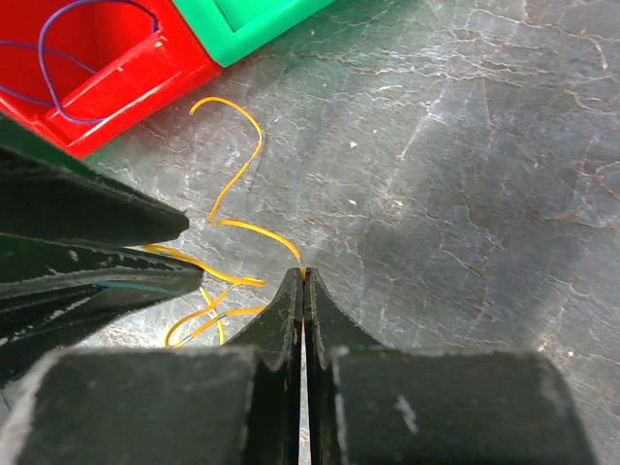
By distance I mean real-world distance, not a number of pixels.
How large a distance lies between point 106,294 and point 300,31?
0.152 m

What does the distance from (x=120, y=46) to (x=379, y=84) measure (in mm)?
182

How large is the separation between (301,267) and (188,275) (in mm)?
60

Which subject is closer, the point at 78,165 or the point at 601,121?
the point at 78,165

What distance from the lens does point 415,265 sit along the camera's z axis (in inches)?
5.95

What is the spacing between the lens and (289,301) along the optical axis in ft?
0.357

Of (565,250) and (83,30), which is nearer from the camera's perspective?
(565,250)

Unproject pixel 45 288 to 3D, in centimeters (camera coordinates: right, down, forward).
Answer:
(-5.7, 1.2, 8.1)

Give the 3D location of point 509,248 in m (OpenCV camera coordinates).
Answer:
(0.073, 0.006, 0.137)

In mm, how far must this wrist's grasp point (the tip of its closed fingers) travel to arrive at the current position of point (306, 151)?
64

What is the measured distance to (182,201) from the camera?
213 mm

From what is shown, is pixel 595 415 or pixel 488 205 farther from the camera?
pixel 488 205

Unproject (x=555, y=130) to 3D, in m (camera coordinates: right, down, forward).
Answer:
(0.088, -0.036, 0.133)

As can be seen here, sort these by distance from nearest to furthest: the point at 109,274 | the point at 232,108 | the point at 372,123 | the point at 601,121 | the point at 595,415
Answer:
the point at 595,415 → the point at 109,274 → the point at 601,121 → the point at 372,123 → the point at 232,108

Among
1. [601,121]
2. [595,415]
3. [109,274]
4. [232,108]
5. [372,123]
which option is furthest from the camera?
[232,108]

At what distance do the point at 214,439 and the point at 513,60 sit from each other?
160mm

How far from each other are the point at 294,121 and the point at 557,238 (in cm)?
12.1

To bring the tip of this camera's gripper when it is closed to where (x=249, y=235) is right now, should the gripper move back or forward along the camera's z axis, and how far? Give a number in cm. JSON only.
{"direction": "forward", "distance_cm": 4.0}

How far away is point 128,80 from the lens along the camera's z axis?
18.1 centimetres

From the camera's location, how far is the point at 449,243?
0.146 metres

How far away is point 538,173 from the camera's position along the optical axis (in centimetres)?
13.4

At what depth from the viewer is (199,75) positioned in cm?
17.4

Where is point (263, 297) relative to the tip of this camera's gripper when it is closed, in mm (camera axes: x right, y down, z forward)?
(-20, 13, 34)

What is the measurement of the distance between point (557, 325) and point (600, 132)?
0.067 meters

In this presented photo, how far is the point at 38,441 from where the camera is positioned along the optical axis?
0.030 meters

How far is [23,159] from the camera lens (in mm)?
92

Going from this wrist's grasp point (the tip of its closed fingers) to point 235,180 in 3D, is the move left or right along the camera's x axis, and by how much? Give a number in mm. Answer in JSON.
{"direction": "left", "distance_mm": 35}
